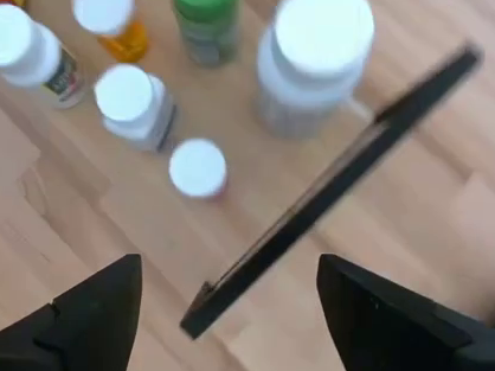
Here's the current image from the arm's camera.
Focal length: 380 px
1. Estimate the left/right move needed to align the gripper with the large white cap at <323, 18>.
[A] 5.4 centimetres to the left
[B] 5.4 centimetres to the right
B
2. I need to point straight at the orange bottle at <123, 45>. How much left/right, how much up/down?
[A] 7.3 centimetres to the right, 6.7 centimetres down
[B] 7.3 centimetres to the left, 6.7 centimetres up
[C] 7.3 centimetres to the left, 6.7 centimetres down
[D] 7.3 centimetres to the right, 6.7 centimetres up
B
3. Can you confirm the white bottle at <315, 44> lies to the right of the end effector?
[A] No
[B] Yes
B
4. Looking at this wrist-camera photo, should the end effector go up or down to be pointed right at the white bottle at <315, 44>?
[A] down
[B] up
B
5. Looking at this wrist-camera photo, should the end effector go up or down to be pointed right at the large white cap at <323, 18>?
[A] down
[B] up
B
